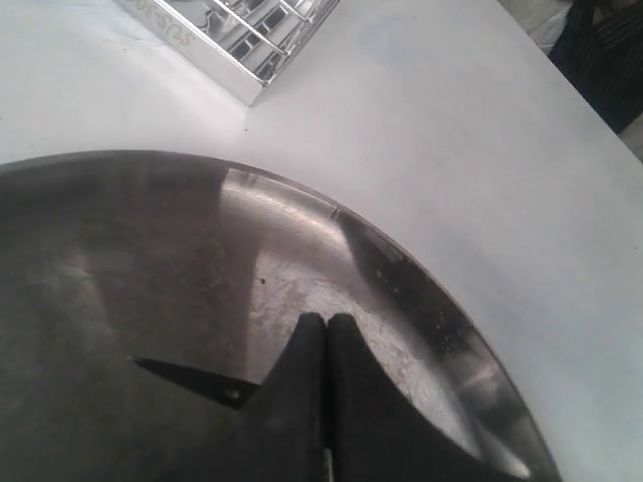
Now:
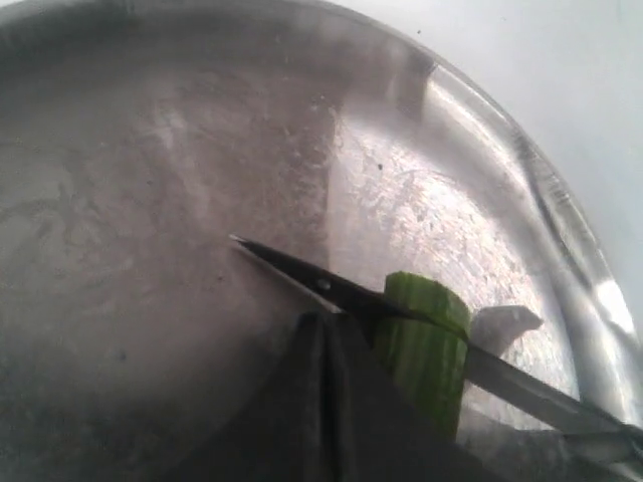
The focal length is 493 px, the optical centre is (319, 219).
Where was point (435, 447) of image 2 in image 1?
on the gripper
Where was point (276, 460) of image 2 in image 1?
on the gripper
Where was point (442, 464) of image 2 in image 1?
on the gripper
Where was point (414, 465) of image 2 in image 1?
on the gripper
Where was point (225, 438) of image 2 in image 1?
on the gripper
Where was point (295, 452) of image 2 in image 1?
on the gripper
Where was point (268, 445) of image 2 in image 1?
on the gripper
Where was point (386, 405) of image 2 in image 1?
on the gripper
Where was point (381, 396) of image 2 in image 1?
on the gripper
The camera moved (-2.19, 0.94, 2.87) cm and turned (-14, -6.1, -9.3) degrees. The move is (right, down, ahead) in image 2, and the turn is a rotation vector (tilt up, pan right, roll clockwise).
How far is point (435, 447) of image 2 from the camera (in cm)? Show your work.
Same point in image 1: it moves with the camera, so can't triangulate
Depth ≈ 6.6 cm
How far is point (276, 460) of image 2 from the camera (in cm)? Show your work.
Same point in image 1: it moves with the camera, so can't triangulate
Depth ≈ 6.3 cm
